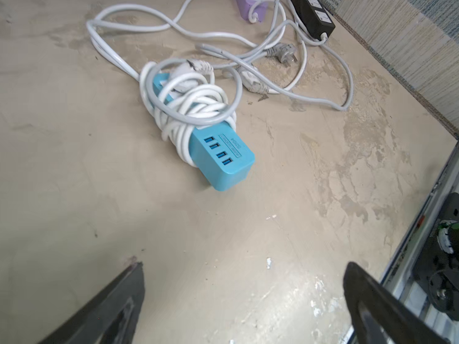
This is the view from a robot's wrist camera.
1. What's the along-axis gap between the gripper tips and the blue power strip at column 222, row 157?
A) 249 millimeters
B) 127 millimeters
B)
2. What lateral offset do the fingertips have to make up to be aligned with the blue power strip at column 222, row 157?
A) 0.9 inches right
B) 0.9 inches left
B)
